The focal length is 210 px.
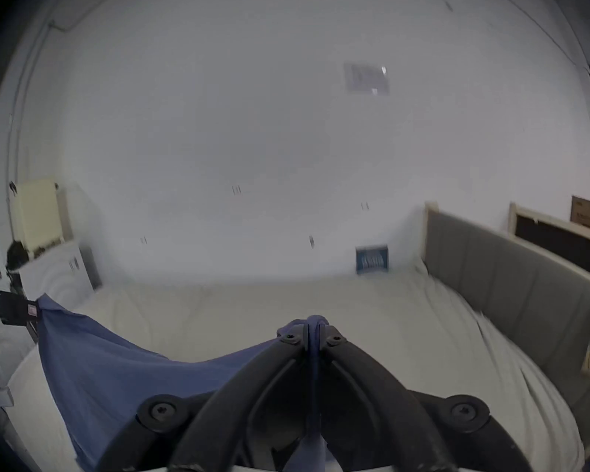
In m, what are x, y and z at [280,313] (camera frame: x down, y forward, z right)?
(0.296, 0.771, -0.060)

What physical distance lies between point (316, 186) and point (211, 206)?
1.720ft

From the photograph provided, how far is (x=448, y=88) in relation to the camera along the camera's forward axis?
77.5 cm

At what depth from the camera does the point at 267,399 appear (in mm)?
57

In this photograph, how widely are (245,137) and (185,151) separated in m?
0.323

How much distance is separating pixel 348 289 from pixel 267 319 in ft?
1.232

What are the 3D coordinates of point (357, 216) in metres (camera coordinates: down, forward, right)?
(-0.098, 0.995, 0.305)

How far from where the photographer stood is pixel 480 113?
0.789m

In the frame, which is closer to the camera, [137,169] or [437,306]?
[437,306]

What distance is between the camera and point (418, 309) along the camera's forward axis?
64.0cm

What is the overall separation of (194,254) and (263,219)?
0.439 m

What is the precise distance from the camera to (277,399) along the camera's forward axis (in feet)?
0.202

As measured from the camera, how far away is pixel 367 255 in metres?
1.045

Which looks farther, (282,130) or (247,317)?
(282,130)

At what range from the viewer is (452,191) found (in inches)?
36.91

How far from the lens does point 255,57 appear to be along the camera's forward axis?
0.790m

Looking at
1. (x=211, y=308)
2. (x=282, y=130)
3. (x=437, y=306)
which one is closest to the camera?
(x=437, y=306)

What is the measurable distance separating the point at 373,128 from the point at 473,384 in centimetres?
106.2

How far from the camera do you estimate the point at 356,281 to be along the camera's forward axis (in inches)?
36.96

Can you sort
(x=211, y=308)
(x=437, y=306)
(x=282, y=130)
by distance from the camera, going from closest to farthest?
(x=437, y=306), (x=211, y=308), (x=282, y=130)

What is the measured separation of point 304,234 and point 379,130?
2.069 ft

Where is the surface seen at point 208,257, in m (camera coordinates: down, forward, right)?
(0.111, 1.063, -0.460)
